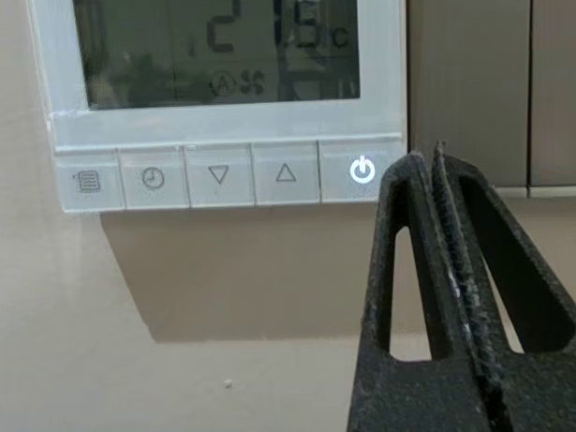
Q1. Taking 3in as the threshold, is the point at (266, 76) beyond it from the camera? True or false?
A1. true

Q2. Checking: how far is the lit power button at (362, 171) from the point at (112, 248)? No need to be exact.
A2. approximately 3in

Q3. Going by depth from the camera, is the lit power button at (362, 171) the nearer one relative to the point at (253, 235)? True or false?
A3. true

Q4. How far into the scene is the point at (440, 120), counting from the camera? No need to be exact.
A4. approximately 6in

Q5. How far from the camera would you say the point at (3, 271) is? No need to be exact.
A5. approximately 7in

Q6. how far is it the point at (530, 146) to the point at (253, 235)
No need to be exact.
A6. approximately 3in

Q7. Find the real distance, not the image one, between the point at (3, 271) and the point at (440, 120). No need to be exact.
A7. approximately 5in

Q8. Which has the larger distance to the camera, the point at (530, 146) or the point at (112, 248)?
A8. the point at (112, 248)

